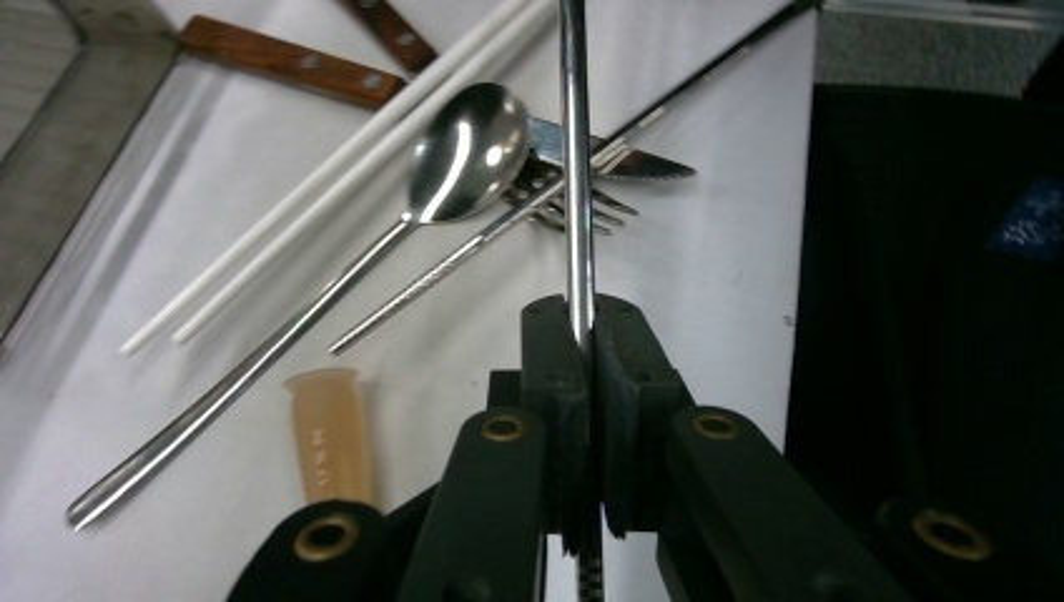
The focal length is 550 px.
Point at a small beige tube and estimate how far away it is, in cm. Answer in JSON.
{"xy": [327, 400], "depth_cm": 15.0}
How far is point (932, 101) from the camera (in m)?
0.279
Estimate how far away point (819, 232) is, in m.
0.234
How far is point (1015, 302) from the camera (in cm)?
20.2
